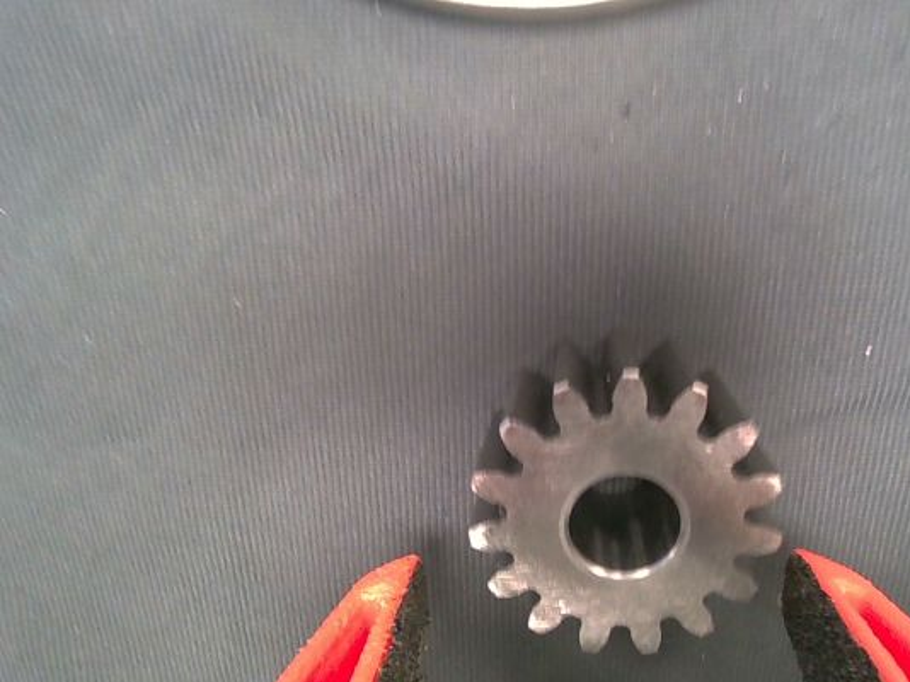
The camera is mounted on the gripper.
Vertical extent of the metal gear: 1.0 inches
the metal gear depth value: 3.4 inches
